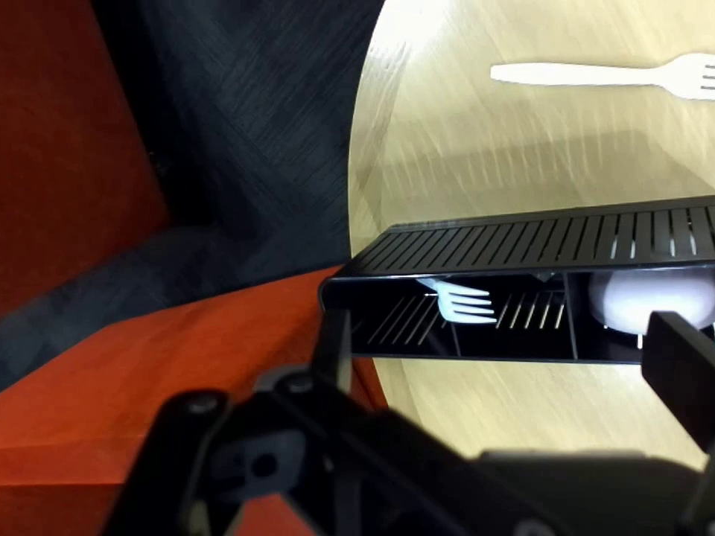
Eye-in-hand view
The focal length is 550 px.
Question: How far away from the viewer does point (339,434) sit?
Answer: Depth: 0.093 meters.

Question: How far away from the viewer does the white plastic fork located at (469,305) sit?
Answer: Depth: 0.310 meters.

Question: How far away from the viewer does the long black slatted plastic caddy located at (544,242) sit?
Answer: Depth: 0.331 meters.

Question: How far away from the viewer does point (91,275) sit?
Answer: Depth: 1.667 meters.

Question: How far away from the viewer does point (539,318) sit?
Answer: Depth: 0.355 meters.

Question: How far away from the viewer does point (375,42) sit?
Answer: Depth: 0.392 meters.

